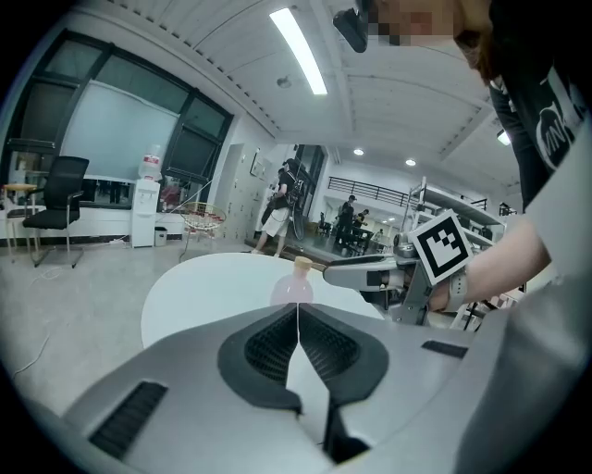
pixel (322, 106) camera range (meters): 1.9
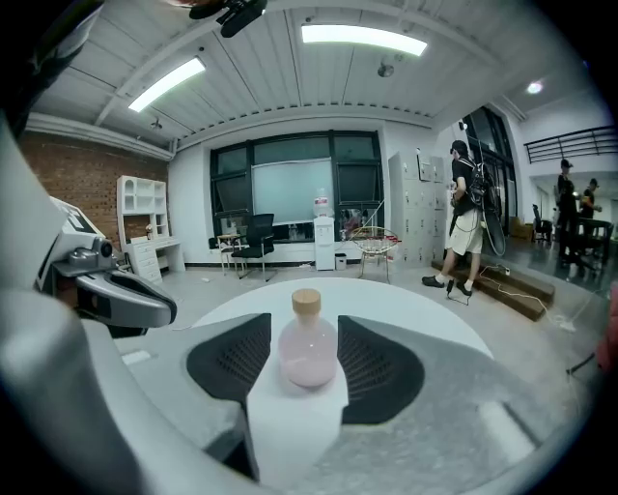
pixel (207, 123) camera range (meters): 2.0
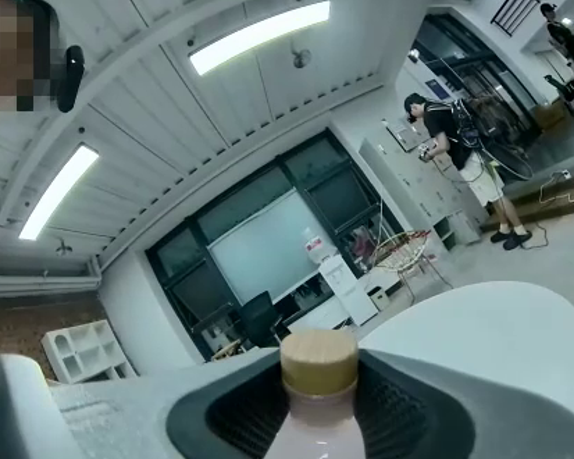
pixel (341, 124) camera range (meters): 2.9
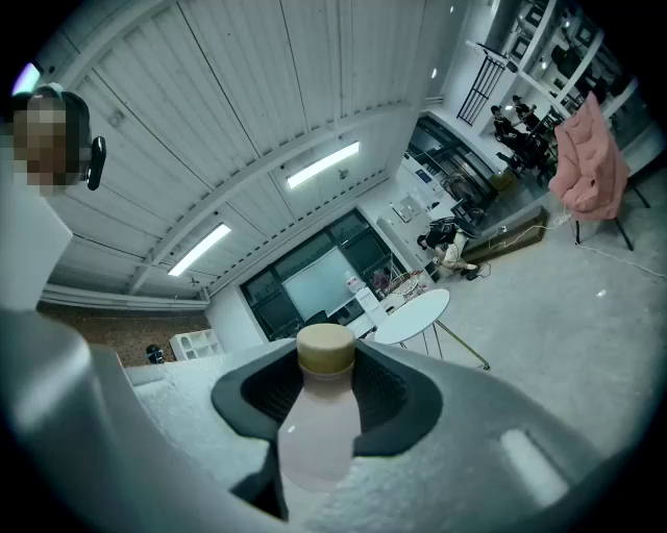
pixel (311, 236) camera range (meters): 3.9
